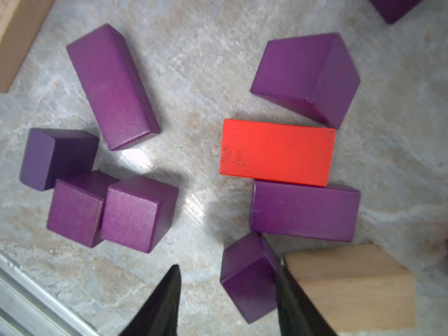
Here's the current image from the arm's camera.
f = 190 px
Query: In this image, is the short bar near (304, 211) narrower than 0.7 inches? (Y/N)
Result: N
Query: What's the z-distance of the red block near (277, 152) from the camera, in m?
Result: around 0.102 metres
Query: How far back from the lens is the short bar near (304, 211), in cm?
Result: around 10.7 centimetres
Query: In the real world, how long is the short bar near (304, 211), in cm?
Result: around 5.9 centimetres
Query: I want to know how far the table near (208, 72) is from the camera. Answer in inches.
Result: around 4.4 inches
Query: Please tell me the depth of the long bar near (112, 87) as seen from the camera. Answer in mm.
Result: around 103 millimetres
